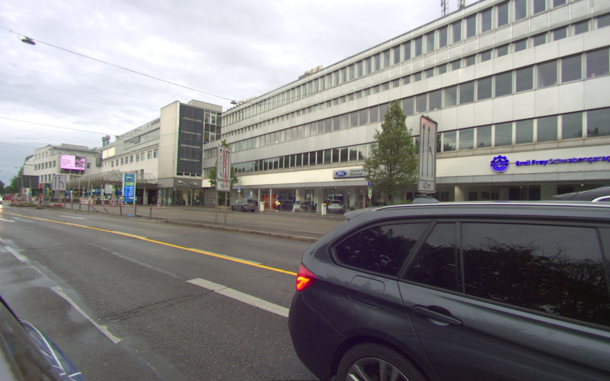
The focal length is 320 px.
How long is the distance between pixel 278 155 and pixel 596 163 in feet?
103

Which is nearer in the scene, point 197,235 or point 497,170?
point 197,235

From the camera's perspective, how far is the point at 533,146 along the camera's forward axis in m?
20.7

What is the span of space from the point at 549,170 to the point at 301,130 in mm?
27693

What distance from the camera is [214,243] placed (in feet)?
32.3

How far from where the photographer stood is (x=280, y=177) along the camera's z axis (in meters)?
42.0

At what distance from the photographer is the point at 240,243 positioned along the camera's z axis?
9979mm

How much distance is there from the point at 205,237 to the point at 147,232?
113 inches

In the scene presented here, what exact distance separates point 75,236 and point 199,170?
51.7 m

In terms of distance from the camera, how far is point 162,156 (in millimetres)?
62670

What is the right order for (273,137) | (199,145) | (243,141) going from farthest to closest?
(199,145) → (243,141) → (273,137)

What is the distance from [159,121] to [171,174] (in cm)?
1418

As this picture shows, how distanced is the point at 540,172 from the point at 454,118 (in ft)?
22.9

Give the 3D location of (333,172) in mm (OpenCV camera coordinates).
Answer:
(3573, -1795, 34476)

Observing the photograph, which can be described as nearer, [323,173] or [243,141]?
[323,173]

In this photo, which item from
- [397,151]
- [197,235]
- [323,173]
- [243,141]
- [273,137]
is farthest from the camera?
[243,141]

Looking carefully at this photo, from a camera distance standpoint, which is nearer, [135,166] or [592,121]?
[592,121]

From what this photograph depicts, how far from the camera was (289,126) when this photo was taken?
135ft

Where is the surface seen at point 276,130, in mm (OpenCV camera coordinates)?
(-3279, -7783, 43242)

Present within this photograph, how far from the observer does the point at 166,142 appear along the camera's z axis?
61.4 m

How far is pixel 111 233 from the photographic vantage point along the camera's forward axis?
12424 millimetres

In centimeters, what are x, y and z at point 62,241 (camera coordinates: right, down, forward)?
(-762, 162, 1017)

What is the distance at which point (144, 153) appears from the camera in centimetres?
7116
